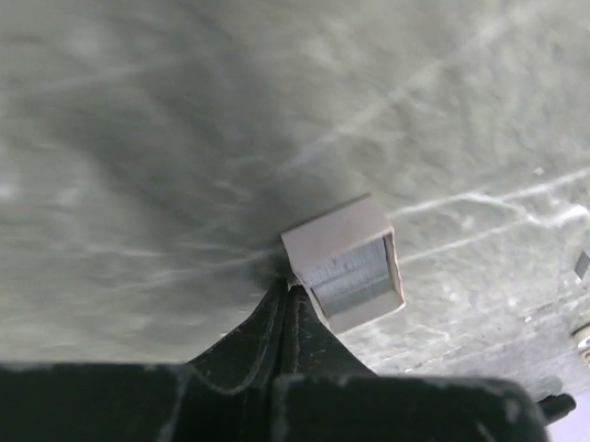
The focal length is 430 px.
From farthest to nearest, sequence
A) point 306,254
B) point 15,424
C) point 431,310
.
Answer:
1. point 431,310
2. point 306,254
3. point 15,424

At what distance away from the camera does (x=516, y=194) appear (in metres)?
0.152

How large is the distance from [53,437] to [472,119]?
0.115 m

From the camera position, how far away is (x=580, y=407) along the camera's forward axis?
28.95 inches

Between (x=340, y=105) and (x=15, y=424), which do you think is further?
(x=340, y=105)

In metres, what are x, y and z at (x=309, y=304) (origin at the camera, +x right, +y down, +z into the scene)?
(0.004, 0.023, 0.120)

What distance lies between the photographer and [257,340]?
0.301 ft

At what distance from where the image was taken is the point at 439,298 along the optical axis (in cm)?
20.0

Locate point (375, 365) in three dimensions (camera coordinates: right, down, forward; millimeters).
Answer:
(47, 84, 245)

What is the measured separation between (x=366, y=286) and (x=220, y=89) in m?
0.088

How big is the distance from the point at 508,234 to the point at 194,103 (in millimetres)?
140

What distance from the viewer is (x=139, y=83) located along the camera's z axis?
8.1cm

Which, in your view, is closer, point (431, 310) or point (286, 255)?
point (286, 255)

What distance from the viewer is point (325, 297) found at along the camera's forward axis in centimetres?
14.7

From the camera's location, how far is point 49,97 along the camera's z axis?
78mm

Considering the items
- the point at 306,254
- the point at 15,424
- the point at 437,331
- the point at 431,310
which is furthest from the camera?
the point at 437,331

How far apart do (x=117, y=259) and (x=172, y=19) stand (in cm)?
6.5

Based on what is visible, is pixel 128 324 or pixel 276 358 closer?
pixel 276 358

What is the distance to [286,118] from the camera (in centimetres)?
9.7

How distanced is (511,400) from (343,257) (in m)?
0.100

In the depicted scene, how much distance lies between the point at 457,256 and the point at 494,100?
0.077m

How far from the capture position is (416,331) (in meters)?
0.223

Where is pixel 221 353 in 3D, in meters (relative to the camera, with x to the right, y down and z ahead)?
(-0.015, 0.026, 0.085)
